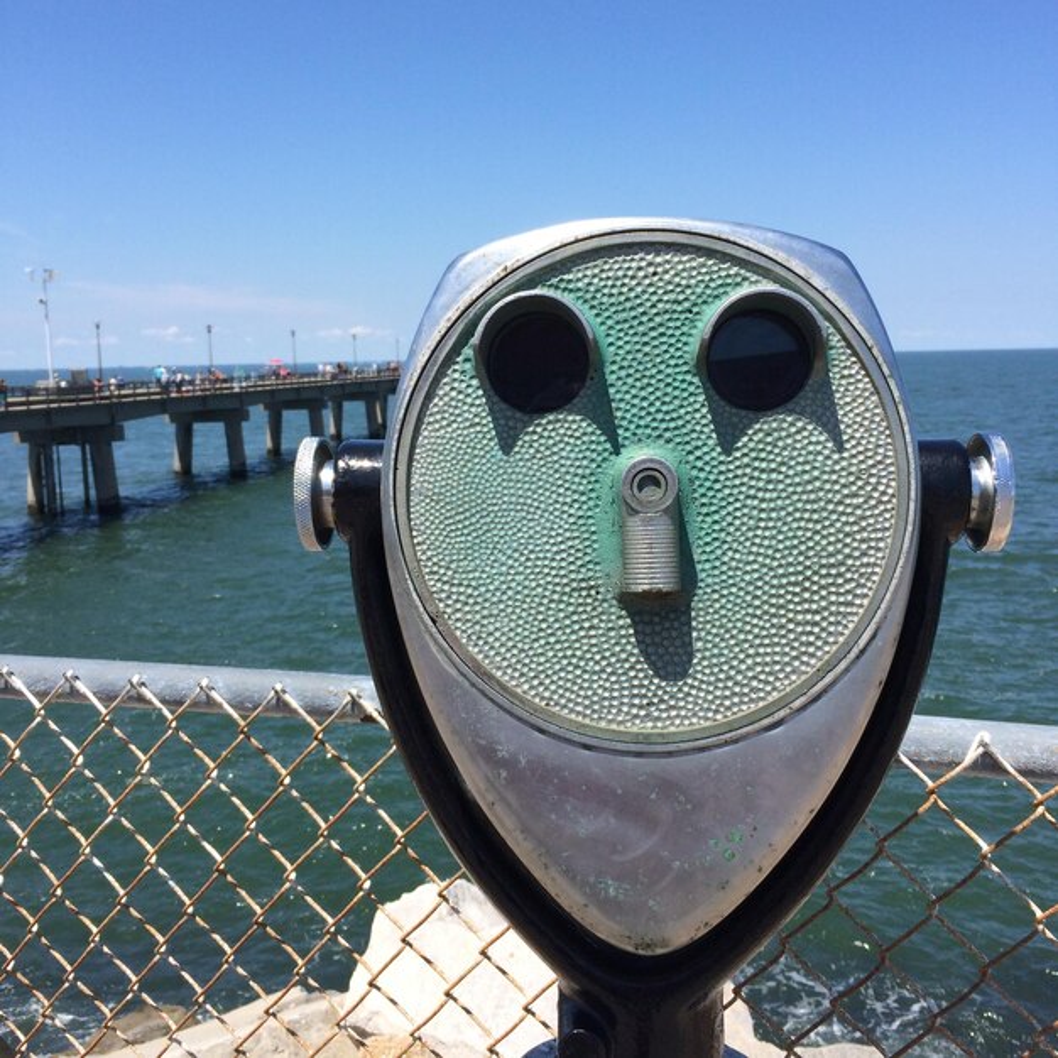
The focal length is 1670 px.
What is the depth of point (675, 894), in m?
0.744
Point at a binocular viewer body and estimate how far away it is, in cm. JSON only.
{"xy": [555, 561], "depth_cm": 74.9}
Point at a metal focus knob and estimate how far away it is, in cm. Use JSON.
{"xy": [989, 492], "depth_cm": 78.6}
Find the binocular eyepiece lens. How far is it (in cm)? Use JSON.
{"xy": [534, 352], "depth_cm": 76.0}
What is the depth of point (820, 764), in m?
0.745
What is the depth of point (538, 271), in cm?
76.2
